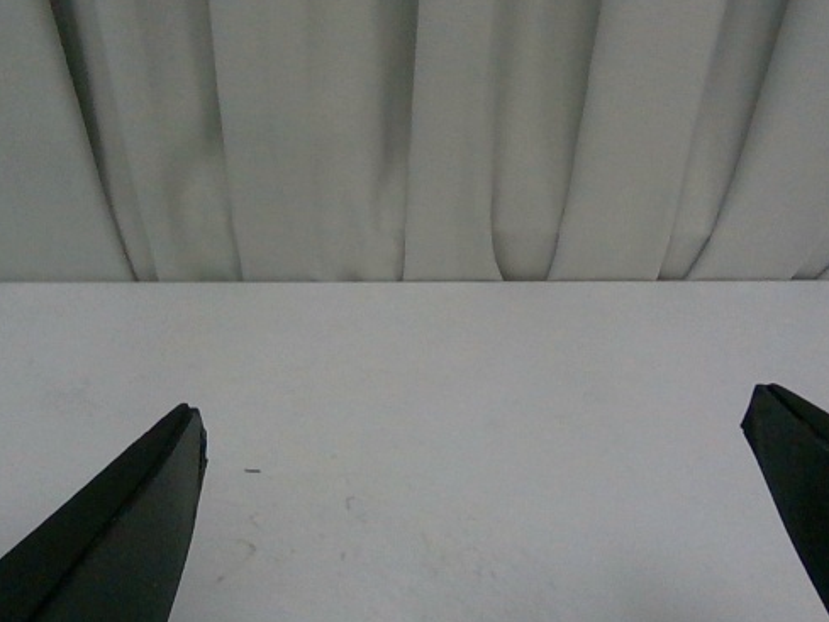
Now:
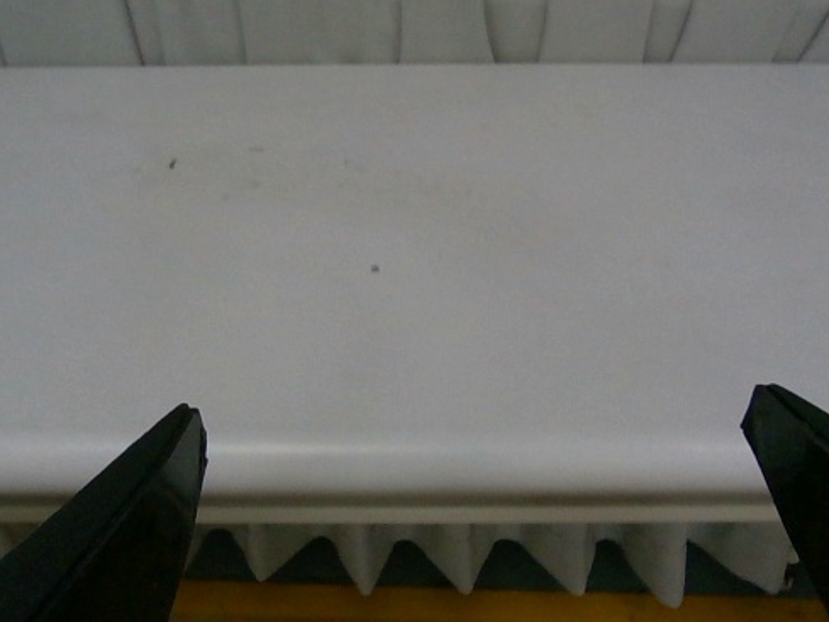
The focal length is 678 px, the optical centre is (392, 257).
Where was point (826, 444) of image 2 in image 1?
on the gripper
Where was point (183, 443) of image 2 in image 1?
on the gripper
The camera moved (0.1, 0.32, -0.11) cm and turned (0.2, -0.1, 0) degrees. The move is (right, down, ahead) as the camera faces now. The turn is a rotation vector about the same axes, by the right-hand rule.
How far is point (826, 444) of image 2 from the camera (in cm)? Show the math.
Match in image 1: it moves with the camera, so can't triangulate
Depth ≈ 8.3 cm
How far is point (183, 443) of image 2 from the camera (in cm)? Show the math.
Match in image 1: it moves with the camera, so can't triangulate
Depth ≈ 9.2 cm
